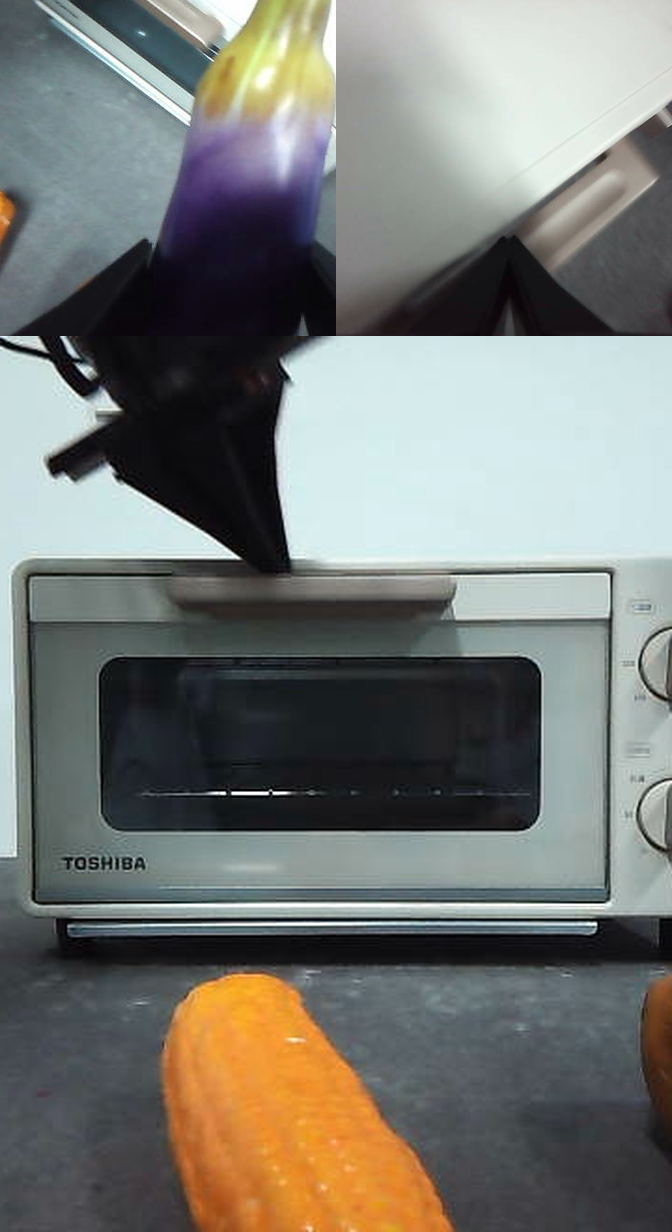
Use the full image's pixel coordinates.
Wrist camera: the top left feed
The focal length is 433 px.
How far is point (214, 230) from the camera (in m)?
0.092
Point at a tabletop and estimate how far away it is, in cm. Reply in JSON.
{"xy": [22, 111], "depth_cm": 45.8}
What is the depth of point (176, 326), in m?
0.094
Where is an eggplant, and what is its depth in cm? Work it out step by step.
Pixel: (248, 206)
Opposite edges: (181, 161), (320, 183)
Size in the image = √((320 - 181)² + (183 - 161)²) = 141 px
Real size ≈ 3.2 cm
Depth = focal length × real size / size in the image = 433 × 3.2 / 141 = 9.8 cm
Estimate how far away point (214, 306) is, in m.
0.091
